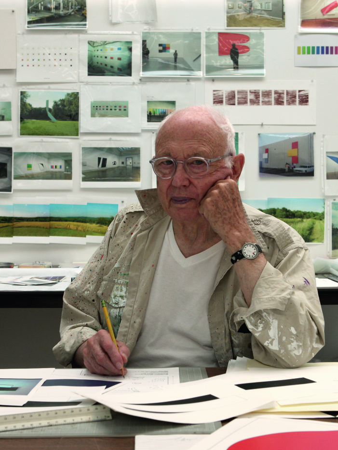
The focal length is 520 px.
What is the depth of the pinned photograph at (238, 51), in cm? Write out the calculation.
Endpoints: (204, 53), (264, 53)
True span ≈ 29.3 cm
Span in pixels = 264 - 204 = 60 px
Distance from the camera = focal length · true span / span in pixels = 520 · 29.3 / 60 = 253.9 cm
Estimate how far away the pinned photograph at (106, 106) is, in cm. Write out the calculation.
Endpoints: (79, 108), (141, 108)
True span ≈ 30.5 cm
Span in pixels = 141 - 79 = 62 px
Distance from the camera = focal length · true span / span in pixels = 520 · 30.5 / 62 = 255.8 cm
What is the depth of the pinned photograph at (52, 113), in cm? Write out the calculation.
Endpoints: (19, 113), (79, 113)
True span ≈ 29.5 cm
Span in pixels = 79 - 19 = 60 px
Distance from the camera = focal length · true span / span in pixels = 520 · 29.5 / 60 = 255.7 cm
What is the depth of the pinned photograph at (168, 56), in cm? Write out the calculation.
Endpoints: (141, 53), (200, 53)
True span ≈ 29.2 cm
Span in pixels = 200 - 141 = 59 px
Distance from the camera = focal length · true span / span in pixels = 520 · 29.2 / 59 = 257.4 cm
